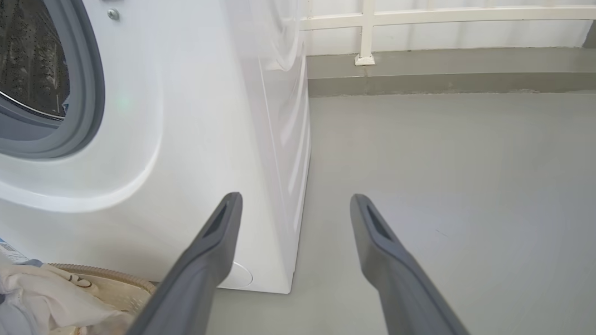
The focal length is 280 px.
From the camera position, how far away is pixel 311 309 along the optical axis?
0.446m

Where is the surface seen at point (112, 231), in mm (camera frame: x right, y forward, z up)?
(-265, 377, -92)

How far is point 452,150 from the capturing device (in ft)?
2.273

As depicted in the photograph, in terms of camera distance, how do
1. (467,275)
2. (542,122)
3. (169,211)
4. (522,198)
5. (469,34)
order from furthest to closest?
1. (469,34)
2. (542,122)
3. (522,198)
4. (467,275)
5. (169,211)

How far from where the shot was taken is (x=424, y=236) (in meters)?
0.524

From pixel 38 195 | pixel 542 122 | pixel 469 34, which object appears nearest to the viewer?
pixel 38 195

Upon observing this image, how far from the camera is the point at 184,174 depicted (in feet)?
0.914

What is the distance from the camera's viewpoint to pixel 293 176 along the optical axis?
0.437 meters

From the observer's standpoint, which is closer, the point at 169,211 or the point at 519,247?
the point at 169,211

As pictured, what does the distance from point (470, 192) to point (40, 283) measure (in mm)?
720

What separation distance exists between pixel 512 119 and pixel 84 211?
1005 millimetres

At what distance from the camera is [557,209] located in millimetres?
533

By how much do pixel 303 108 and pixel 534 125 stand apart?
66.2cm

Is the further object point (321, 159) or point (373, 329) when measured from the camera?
point (321, 159)

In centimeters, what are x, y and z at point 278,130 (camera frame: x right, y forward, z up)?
(-2.2, 31.7, 4.3)

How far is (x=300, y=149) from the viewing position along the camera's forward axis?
1.694ft

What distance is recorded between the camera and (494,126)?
749 mm

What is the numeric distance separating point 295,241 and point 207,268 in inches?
16.55

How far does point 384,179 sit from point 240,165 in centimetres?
46.3

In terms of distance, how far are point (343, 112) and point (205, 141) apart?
2.259 feet

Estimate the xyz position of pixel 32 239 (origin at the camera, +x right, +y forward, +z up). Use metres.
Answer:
(-0.452, 0.431, -0.125)

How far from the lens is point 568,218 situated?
1.694 ft
